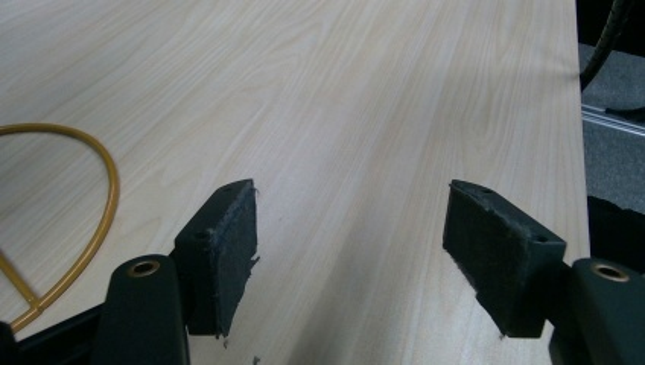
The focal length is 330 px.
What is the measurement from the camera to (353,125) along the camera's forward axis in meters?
0.24

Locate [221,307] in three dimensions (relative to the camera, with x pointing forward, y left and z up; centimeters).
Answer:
(7.3, 2.3, -2.8)

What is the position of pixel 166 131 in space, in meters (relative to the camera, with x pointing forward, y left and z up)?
(0.234, 0.111, 0.037)

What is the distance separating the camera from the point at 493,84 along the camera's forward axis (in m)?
0.28

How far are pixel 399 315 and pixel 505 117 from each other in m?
0.18

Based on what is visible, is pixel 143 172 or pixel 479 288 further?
pixel 143 172

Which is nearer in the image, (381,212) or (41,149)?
(381,212)

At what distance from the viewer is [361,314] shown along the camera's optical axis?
6.56 inches

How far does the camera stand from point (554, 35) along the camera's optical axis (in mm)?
322

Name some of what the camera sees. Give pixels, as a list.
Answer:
- yellow ring (99, 206)

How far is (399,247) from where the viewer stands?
18.8cm

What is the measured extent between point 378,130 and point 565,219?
5.14 inches

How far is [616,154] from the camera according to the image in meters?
1.15

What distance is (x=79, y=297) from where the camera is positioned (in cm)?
16.7

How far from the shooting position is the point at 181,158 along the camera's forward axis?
22.0 centimetres

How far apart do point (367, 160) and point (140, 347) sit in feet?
0.62

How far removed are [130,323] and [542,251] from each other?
7.8 centimetres

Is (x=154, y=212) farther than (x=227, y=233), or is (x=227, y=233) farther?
(x=154, y=212)
